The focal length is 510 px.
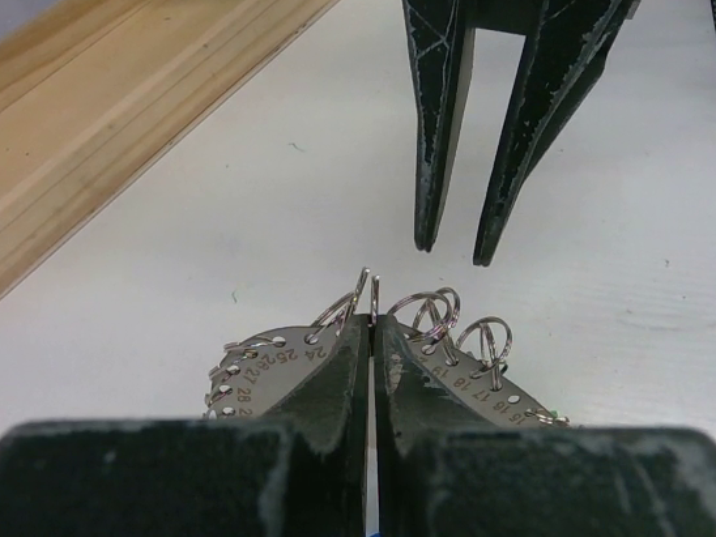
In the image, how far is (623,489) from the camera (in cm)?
3.1

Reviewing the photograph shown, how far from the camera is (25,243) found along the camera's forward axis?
0.38 meters

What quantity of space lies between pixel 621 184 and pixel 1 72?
22.67 inches

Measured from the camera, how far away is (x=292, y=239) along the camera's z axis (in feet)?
1.17

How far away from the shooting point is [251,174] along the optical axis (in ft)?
1.31

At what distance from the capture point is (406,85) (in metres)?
0.41

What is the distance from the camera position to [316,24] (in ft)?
1.61

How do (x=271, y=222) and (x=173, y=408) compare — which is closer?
(x=173, y=408)

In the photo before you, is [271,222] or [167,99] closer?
[271,222]

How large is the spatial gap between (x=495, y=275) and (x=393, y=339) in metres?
0.20

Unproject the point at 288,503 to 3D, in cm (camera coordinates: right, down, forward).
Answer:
(-0.5, 1.5, 3.4)

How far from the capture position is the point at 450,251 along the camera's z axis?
321 mm

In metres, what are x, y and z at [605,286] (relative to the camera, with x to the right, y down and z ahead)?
(0.141, 0.010, 0.284)

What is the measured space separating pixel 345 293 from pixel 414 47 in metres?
0.21

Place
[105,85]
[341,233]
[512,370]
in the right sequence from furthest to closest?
[105,85] > [341,233] > [512,370]

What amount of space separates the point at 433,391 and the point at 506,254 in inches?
9.32

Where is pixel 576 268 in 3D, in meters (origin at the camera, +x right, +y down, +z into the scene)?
(0.129, 0.000, 0.294)

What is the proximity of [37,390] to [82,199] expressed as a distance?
14.7 centimetres

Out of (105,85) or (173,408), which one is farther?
(105,85)

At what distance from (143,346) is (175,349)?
2.5 cm

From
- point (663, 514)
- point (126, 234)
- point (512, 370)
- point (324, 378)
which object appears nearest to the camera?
point (663, 514)

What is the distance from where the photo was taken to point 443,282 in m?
0.31

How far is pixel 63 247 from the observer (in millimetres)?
405
